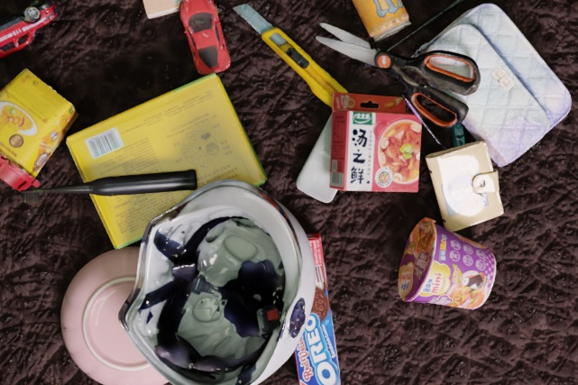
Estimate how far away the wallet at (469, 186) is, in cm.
109.9
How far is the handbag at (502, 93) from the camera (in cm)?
109.3
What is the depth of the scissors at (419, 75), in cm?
107.8
